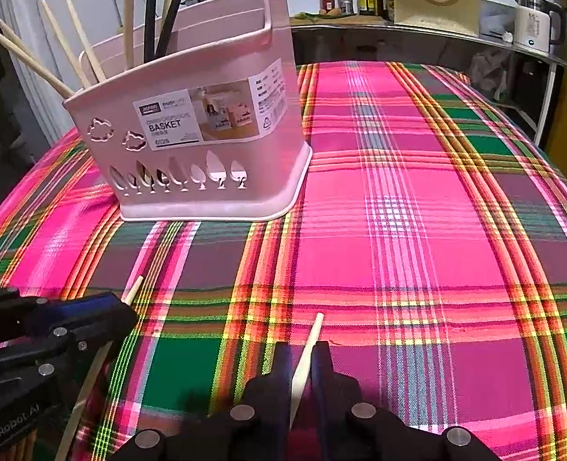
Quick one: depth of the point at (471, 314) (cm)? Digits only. 11.9
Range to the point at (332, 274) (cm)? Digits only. 15.0
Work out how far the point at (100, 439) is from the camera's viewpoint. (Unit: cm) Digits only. 10.2
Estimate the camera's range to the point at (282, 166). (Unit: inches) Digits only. 7.2
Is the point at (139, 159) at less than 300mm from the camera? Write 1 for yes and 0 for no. 1
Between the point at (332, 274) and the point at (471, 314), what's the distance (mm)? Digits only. 72
